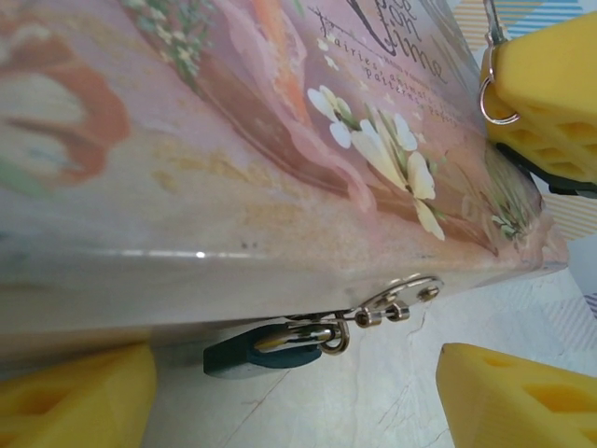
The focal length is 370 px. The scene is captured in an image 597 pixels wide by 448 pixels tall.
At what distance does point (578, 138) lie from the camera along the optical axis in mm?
108

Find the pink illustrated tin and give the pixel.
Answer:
(234, 187)

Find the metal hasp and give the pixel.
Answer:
(404, 300)

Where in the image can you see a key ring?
(492, 92)

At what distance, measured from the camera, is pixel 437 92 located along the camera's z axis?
0.11m

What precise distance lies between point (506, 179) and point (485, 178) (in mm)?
22

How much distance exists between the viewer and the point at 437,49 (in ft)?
0.43

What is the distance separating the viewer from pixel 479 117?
137 millimetres

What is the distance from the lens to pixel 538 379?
0.232ft

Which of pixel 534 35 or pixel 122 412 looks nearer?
pixel 122 412

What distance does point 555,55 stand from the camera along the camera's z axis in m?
0.10

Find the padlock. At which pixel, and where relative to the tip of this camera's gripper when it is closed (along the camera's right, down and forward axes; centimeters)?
(266, 351), offset (-0.8, -0.1, 0.6)

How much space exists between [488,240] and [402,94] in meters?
0.04

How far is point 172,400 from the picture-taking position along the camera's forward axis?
0.11 metres

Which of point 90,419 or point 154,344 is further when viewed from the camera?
point 154,344

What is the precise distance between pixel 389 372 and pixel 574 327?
38.3 centimetres

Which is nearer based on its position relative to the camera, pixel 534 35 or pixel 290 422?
pixel 534 35

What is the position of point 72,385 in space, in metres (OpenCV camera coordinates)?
(-0.042, 0.031, 0.069)

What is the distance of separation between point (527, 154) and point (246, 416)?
0.442 ft

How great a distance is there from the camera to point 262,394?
128 mm

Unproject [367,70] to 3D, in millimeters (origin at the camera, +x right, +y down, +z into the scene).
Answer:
(17, -36, 85)
